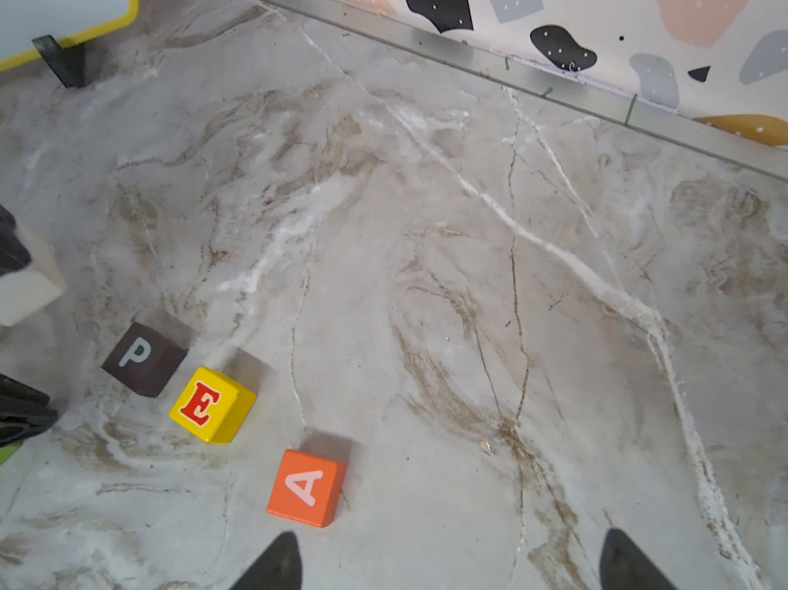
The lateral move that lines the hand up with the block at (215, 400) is 0.125 meters left.
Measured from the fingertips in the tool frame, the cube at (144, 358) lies 0.174 meters left, 0.039 meters down and 0.136 meters forward.
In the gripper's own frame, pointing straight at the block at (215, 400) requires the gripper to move down.
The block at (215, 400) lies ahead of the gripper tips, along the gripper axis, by 0.115 meters.
